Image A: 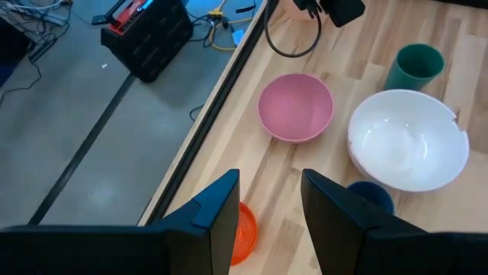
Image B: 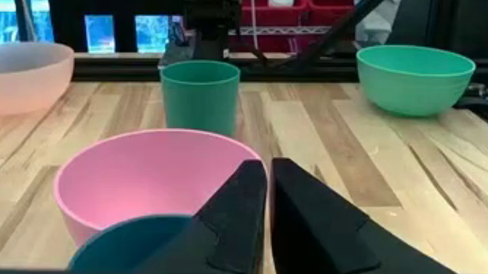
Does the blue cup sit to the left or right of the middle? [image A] Right.
